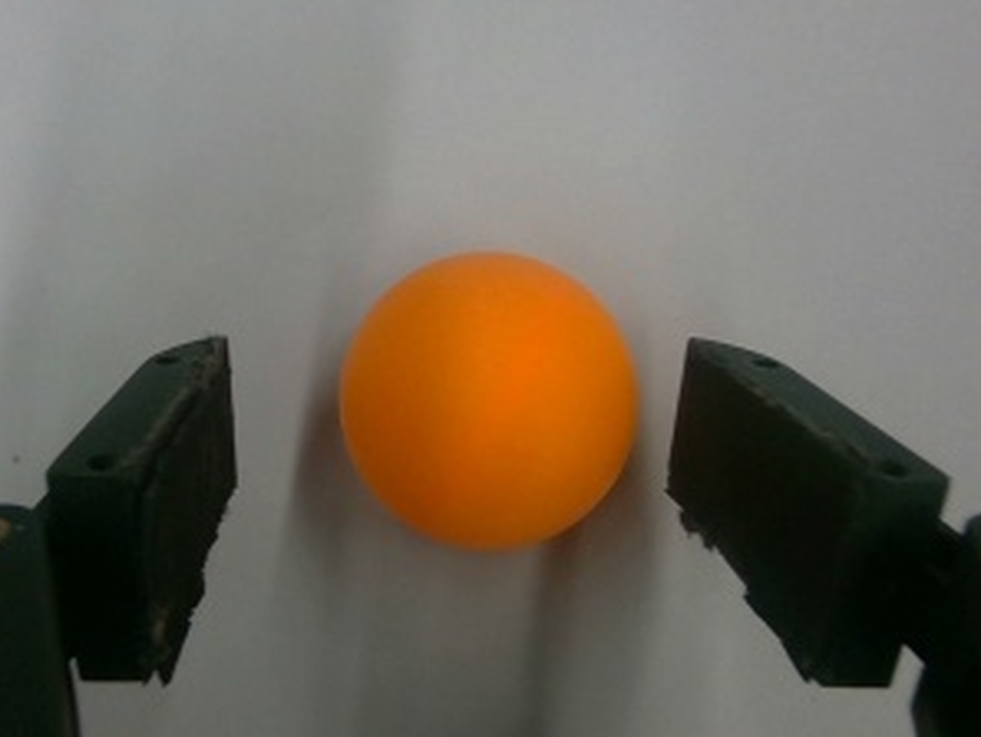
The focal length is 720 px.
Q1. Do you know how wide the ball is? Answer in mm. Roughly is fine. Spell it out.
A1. thirty-eight millimetres

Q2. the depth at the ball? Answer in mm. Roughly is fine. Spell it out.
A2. eighty-four millimetres

